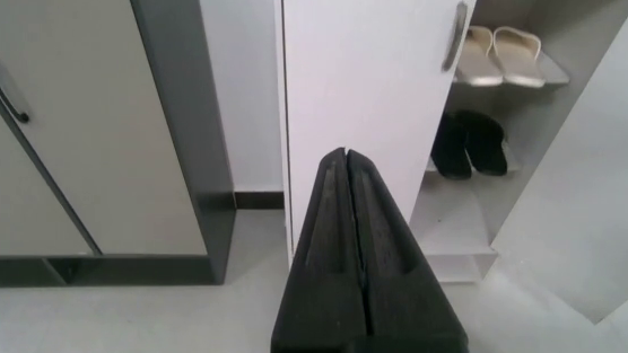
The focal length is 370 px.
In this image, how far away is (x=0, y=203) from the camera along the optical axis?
0.66 m

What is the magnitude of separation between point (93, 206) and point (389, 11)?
602mm

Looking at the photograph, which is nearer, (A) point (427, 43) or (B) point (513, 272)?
(A) point (427, 43)

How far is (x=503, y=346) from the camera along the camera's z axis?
31.44 inches

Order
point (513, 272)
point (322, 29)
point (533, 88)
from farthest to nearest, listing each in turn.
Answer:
1. point (513, 272)
2. point (533, 88)
3. point (322, 29)

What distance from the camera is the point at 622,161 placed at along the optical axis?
1.796 feet

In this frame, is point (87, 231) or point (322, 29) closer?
point (322, 29)

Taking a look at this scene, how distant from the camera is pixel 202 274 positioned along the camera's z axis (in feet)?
2.76

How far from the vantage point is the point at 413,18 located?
1.479 feet

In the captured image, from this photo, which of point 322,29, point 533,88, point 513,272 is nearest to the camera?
point 322,29

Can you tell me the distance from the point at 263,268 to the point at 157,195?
0.35m

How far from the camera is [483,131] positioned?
0.75 m

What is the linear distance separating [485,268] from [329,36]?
0.66 meters

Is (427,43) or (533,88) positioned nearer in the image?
(427,43)

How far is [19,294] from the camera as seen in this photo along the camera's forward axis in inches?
33.48

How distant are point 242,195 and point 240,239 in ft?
0.41

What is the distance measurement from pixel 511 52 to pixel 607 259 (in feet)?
1.29

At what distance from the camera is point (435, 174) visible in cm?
94.3

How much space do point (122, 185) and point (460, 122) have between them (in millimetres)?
663

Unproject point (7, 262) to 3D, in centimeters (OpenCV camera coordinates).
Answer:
(-66.0, 18.5, 79.2)

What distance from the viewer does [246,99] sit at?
2.710 feet

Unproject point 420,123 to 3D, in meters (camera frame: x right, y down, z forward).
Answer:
(0.161, -0.080, 0.555)

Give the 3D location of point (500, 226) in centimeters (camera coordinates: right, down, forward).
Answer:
(39.1, 10.4, 76.4)
